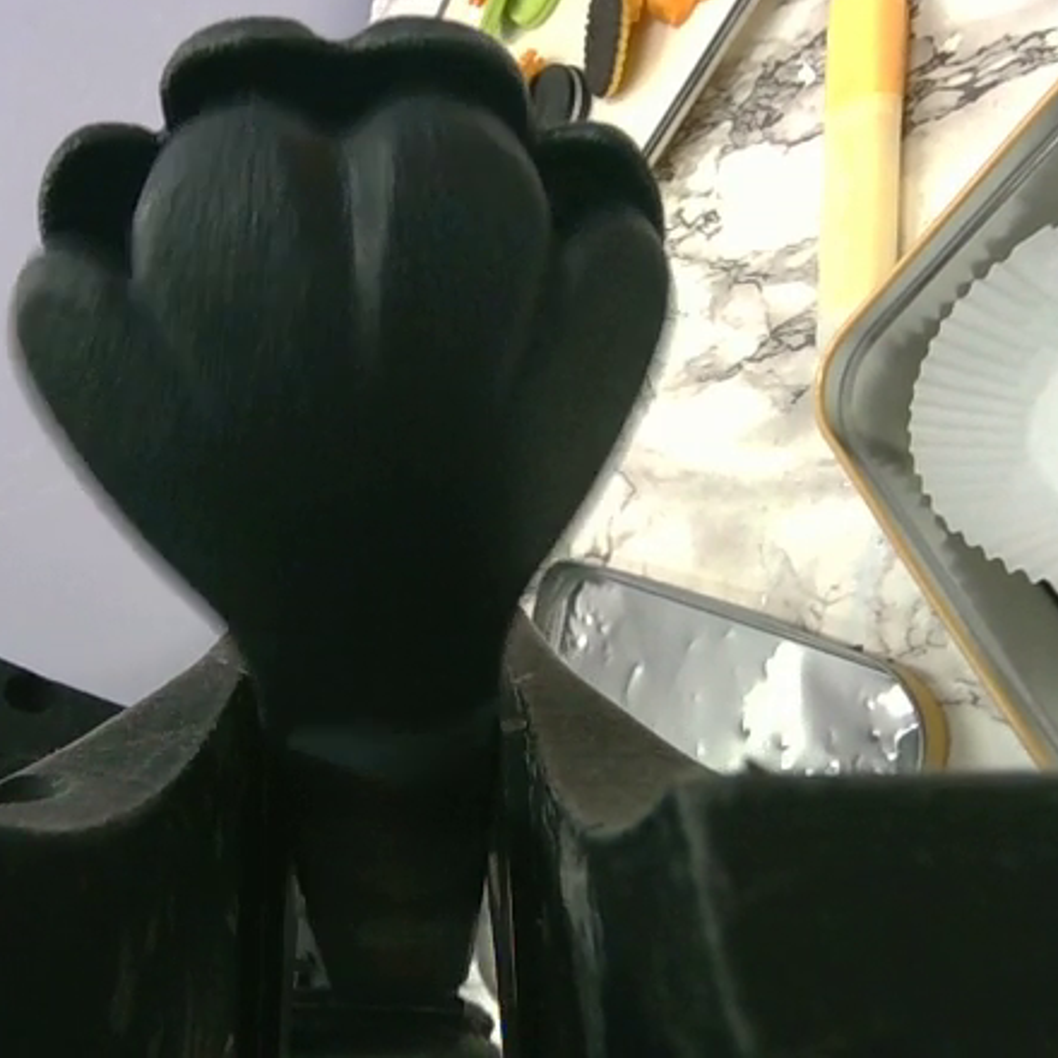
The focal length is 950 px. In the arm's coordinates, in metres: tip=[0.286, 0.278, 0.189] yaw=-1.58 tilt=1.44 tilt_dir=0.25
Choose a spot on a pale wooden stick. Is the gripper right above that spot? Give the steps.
Pale wooden stick: pixel (859, 121)
Where the gripper would land: (1051, 697)
Error right in the picture ≈ 0.003 m
Error up in the picture ≈ 0.167 m
Picture right, in the arm's axes = (cos(yaw), sin(yaw)) = (cos(-1.58), sin(-1.58)) = (-0.009, -1.000)
Picture up, in the arm's axes = (-sin(yaw), cos(yaw)) = (1.000, -0.009)
Move = error right × picture right + error up × picture up = 0.003 × (-0.009, -1.000) + 0.167 × (1.000, -0.009) = (0.167, -0.005) m
New position = tip + move = (0.286, 0.278) + (0.167, -0.005) = (0.453, 0.273) m
Distance to move = √(0.167² + (-0.005)²) = 0.167 m
Lined up (within 0.02 m)? 0.167 ≥ 0.02, so no
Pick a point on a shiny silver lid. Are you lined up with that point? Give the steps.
Shiny silver lid: pixel (744, 674)
Where the gripper would land: (1051, 697)
Error right in the picture ≈ -0.093 m
Error up in the picture ≈ 0.024 m
Picture right, in the arm's axes = (cos(yaw), sin(yaw)) = (cos(-1.58), sin(-1.58)) = (-0.009, -1.000)
Picture up, in the arm's axes = (-sin(yaw), cos(yaw)) = (1.000, -0.009)
Move = error right × picture right + error up × picture up = -0.093 × (-0.009, -1.000) + 0.024 × (1.000, -0.009) = (0.025, 0.093) m
New position = tip + move = (0.286, 0.278) + (0.025, 0.093) = (0.311, 0.371) m
Distance to move = √(0.025² + 0.093²) = 0.096 m
Lined up (within 0.02 m)? 0.096 ≥ 0.02, so no
